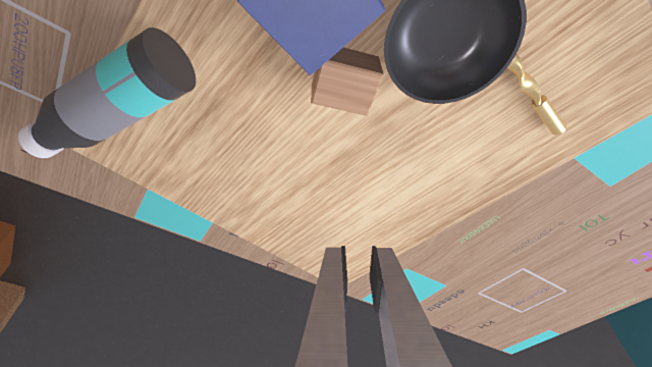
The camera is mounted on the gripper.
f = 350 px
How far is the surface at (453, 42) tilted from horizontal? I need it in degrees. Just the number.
0
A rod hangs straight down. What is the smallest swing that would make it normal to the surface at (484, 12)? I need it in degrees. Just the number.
22
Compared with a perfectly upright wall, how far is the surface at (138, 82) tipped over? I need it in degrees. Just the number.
82
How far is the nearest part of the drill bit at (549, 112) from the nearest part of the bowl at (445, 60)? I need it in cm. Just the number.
1.3
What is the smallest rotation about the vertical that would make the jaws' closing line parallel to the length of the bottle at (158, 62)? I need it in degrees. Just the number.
28
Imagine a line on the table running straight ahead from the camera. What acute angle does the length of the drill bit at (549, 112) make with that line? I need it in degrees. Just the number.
45
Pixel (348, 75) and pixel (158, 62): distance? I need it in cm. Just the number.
13.3
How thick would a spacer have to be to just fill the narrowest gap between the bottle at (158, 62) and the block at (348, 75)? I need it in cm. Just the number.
9.0
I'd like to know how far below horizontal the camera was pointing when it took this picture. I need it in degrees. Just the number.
48
